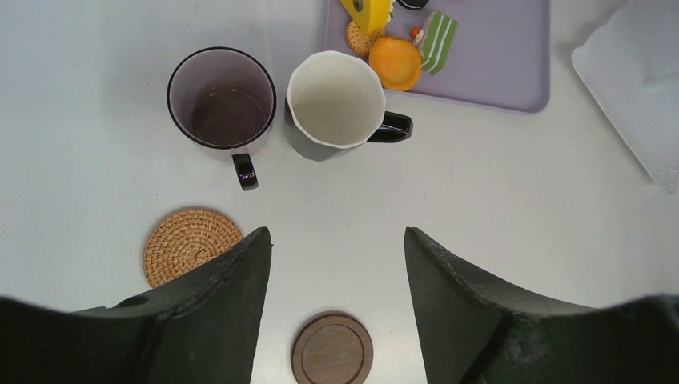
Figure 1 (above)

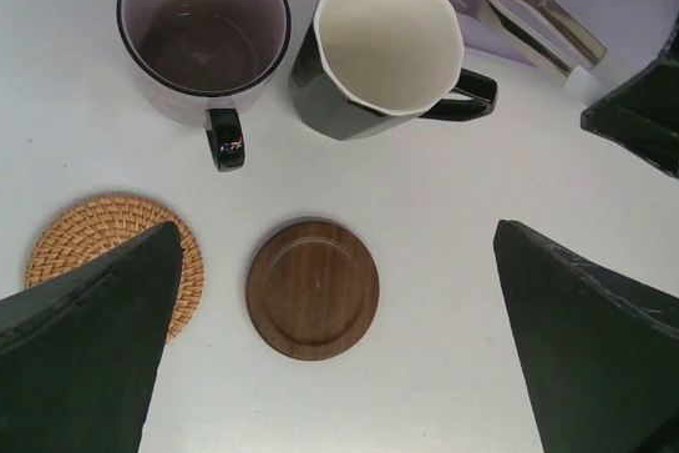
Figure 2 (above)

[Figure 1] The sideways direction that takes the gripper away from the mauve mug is right.
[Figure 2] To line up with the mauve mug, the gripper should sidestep left.
